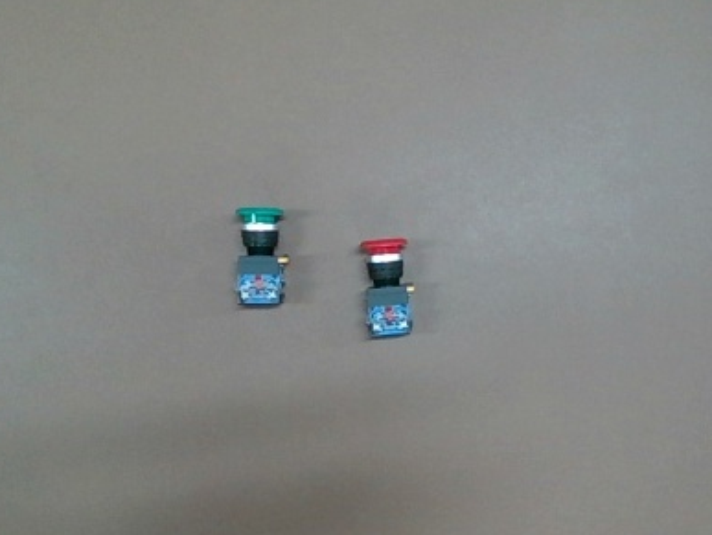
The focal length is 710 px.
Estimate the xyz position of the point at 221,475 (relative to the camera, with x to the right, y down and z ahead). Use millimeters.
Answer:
(-114, 178, 608)

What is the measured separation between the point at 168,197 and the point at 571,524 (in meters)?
0.439

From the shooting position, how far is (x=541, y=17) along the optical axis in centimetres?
58.9

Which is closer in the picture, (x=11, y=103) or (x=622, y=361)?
(x=622, y=361)

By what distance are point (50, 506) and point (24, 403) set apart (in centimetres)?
9.2

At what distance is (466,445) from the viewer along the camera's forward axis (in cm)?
58.9

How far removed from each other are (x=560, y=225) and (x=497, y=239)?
5.3 centimetres

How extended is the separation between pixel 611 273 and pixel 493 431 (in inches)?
6.53

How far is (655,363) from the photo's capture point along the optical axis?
57.5 cm

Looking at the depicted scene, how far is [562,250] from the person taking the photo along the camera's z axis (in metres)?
0.585

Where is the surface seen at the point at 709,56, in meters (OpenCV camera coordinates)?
(0.290, -0.174, 0.576)

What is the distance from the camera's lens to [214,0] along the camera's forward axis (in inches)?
24.19

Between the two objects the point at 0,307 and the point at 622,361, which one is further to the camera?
the point at 0,307

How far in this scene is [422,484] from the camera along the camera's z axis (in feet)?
1.942

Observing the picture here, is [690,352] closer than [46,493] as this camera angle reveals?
Yes

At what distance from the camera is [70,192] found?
0.623 meters

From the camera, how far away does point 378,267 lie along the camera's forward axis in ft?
1.875
